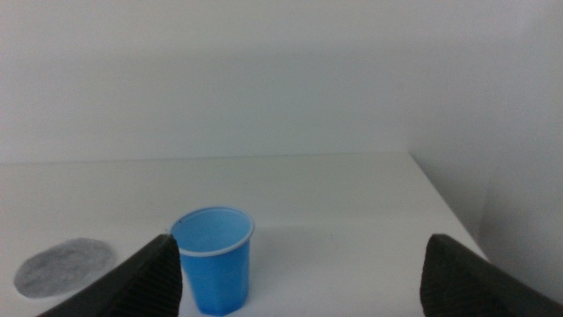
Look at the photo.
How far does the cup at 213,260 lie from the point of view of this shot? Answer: ~12.2 inches.
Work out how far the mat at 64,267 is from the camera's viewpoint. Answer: ~16.3 inches.
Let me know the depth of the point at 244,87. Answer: ~24.1 inches.
